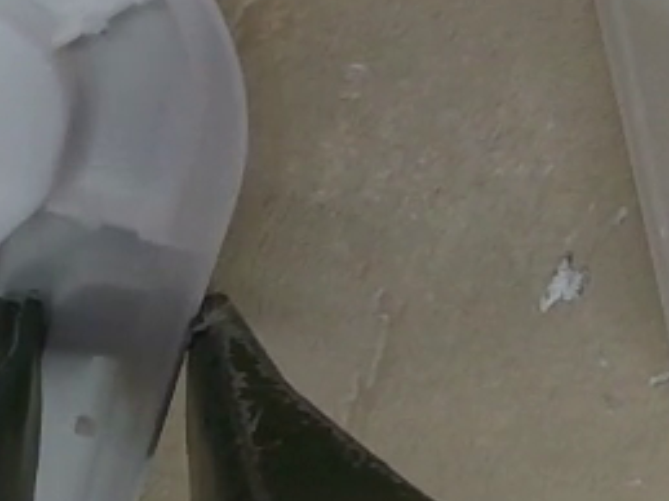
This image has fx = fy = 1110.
Tell me the distance from the viewpoint to pixel (197, 352).
=> 12.7 centimeters.
Please tell me the depth of pixel (308, 251) as seen from the camera.
=> 15.2 centimeters.
What's the camera's distance to pixel (40, 236)?
=> 14.1 centimeters.
How far away does pixel (298, 158) sit from the point where this was shot?
=> 14.5 centimeters.
i need the depth for pixel (587, 429)
=> 17.4 centimeters.
